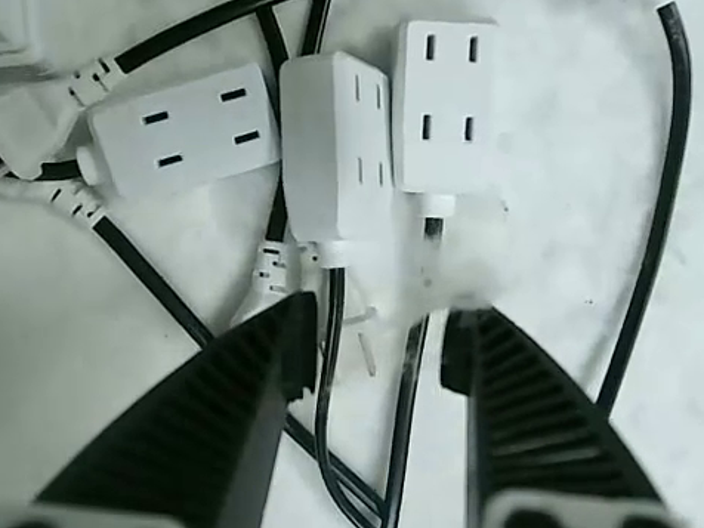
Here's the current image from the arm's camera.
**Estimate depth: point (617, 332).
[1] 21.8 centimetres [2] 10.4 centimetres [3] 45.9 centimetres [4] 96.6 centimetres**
1

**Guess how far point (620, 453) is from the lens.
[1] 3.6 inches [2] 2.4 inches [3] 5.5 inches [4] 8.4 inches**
1

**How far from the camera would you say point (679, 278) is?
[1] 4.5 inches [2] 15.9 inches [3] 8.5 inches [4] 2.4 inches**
3

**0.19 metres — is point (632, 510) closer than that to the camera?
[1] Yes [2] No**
1

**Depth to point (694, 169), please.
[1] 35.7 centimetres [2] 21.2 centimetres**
2

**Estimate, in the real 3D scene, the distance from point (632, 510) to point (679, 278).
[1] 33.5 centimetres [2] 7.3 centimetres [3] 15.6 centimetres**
3

